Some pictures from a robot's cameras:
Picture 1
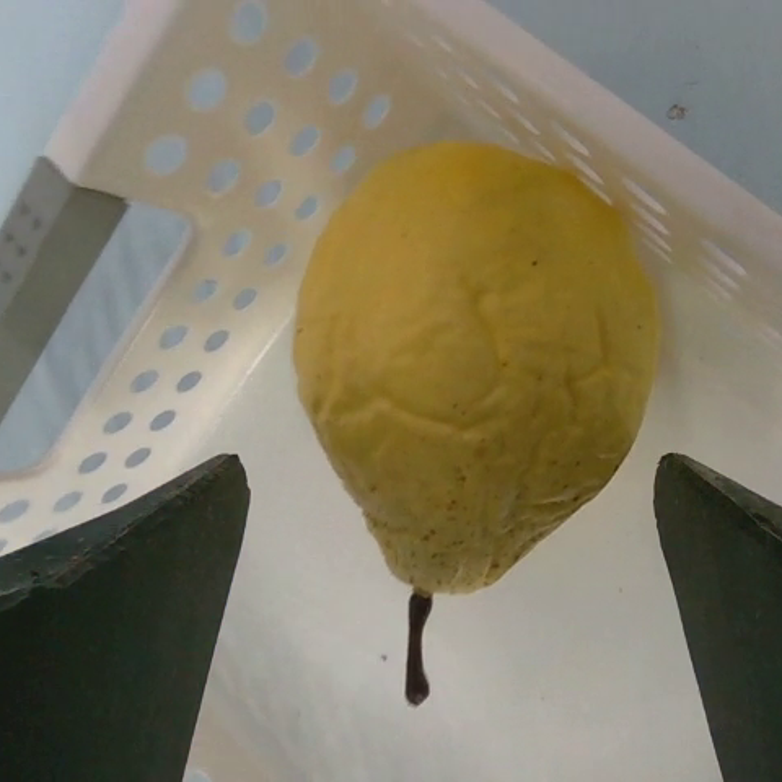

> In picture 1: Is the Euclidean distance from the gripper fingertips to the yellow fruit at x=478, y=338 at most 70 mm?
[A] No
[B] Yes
B
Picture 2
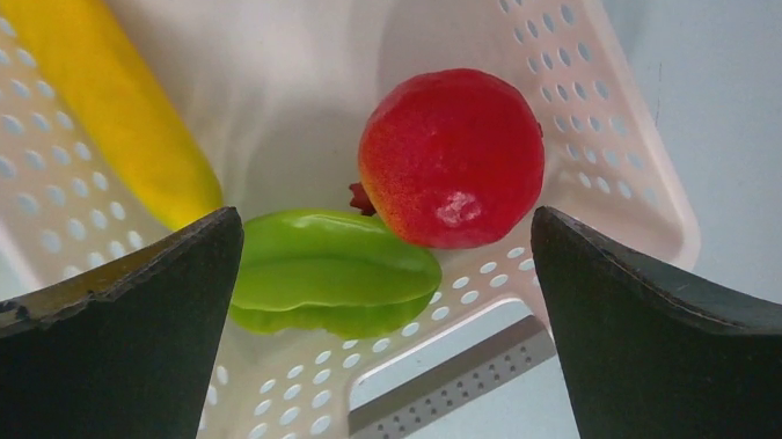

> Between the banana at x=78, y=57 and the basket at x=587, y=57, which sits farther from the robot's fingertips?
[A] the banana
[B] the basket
A
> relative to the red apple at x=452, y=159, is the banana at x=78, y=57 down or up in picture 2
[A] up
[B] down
A
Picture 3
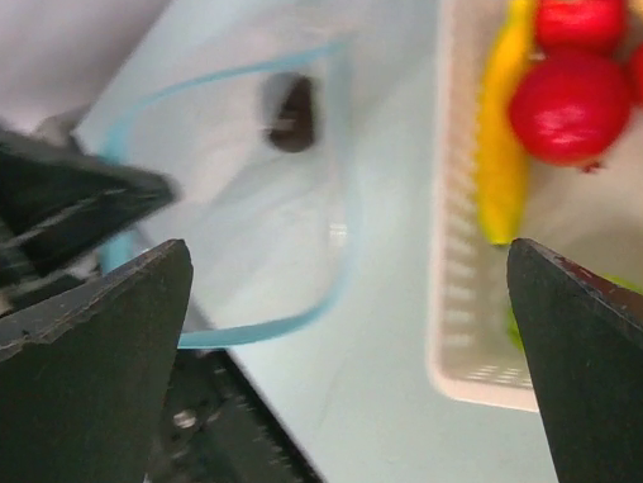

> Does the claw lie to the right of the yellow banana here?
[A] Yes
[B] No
B
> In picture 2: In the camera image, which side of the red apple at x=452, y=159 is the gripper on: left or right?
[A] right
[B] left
B
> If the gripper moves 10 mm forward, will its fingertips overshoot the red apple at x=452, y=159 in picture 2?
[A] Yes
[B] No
B
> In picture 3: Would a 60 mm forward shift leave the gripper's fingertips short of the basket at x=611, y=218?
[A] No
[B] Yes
B
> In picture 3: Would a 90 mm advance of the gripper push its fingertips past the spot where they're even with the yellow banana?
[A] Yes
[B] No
B
